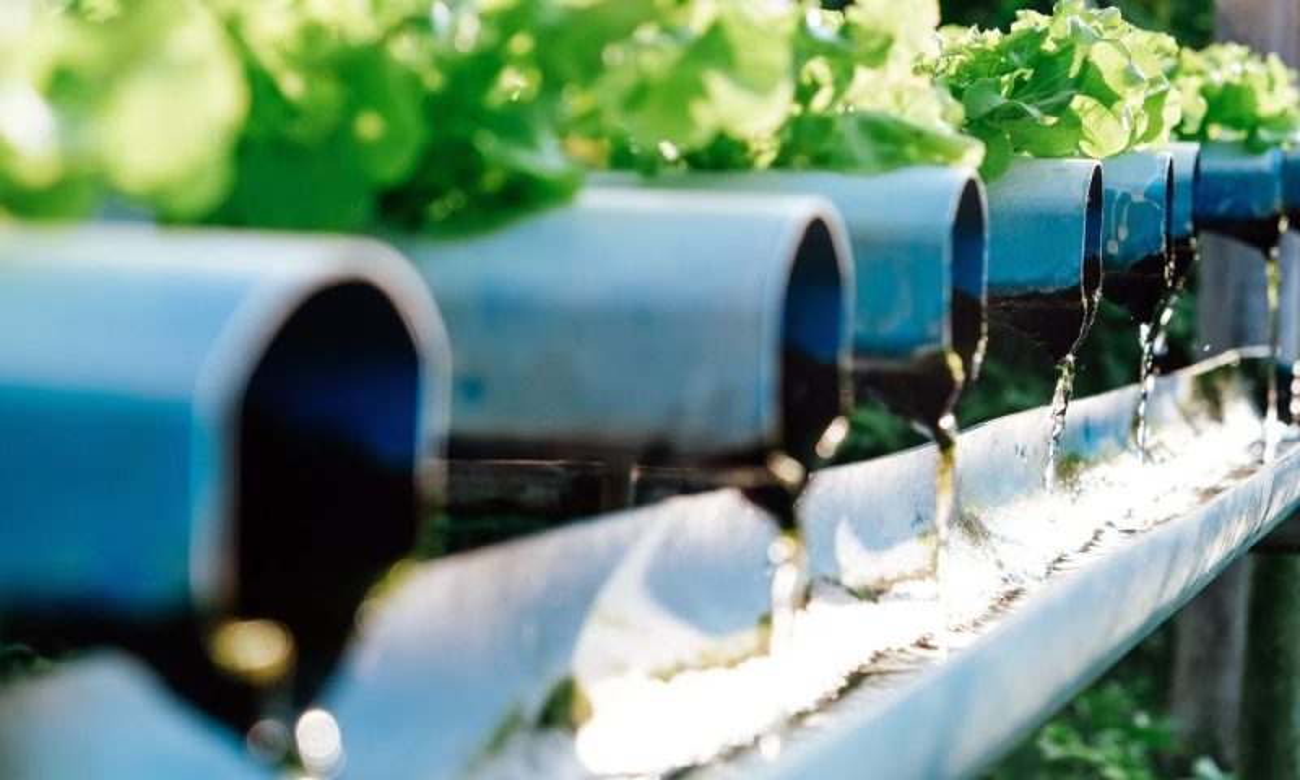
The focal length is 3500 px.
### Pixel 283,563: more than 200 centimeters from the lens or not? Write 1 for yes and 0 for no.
0

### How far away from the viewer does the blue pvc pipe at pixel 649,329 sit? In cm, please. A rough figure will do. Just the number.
78

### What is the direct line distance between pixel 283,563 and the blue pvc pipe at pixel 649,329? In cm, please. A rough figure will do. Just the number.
10

